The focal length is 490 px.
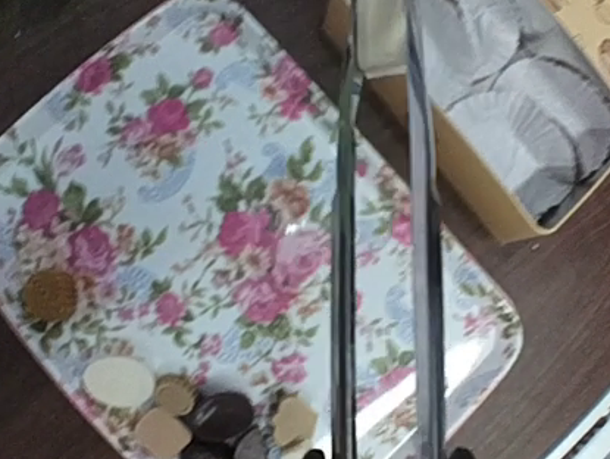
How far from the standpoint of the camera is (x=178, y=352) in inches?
10.22

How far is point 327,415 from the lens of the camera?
263 mm

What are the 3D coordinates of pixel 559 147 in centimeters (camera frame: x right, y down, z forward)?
(15.9, -5.1, 27.9)

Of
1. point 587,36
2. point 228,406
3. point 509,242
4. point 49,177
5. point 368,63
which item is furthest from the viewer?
point 587,36

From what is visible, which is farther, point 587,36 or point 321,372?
point 587,36

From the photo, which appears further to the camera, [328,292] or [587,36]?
[587,36]

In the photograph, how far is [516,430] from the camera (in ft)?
0.917

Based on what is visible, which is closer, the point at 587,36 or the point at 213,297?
the point at 213,297

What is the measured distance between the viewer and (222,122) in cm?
27.9

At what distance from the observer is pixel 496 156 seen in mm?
294

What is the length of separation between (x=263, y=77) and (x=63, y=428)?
0.780 feet

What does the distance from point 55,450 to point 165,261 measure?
135 millimetres

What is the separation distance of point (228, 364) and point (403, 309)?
10.3cm

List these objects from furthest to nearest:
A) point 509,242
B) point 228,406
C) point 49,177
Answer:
point 509,242
point 49,177
point 228,406

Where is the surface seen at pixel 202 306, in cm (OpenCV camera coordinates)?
(-5.6, 4.2, 26.4)

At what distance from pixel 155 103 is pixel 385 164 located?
0.138 metres

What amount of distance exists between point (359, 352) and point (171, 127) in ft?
0.543

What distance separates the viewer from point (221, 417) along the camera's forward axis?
241 mm

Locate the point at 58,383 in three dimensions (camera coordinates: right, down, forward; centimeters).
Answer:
(-13.5, 8.2, 23.9)

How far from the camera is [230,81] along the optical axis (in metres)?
0.282

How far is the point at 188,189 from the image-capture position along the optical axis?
0.890 ft

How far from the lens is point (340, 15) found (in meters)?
0.268

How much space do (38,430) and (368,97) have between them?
0.284 meters
